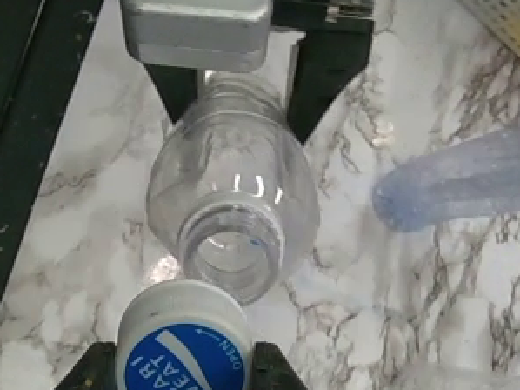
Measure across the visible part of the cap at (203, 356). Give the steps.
Real size ≈ 2.6 cm
Edge pixels: (117, 356), (251, 356)
Apparent size = 251 − 117 = 134 px
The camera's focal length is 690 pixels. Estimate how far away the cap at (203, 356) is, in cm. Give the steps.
Depth = focal length × real size ÷ apparent size = 690 × 2.6 ÷ 134 = 13.4 cm
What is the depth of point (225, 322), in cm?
13.3
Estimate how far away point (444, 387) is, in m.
0.506
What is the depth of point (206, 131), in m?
0.229
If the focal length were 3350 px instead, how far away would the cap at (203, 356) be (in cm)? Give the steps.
Depth = focal length × real size ÷ apparent size = 3350 × 2.6 ÷ 134 = 65.0 cm
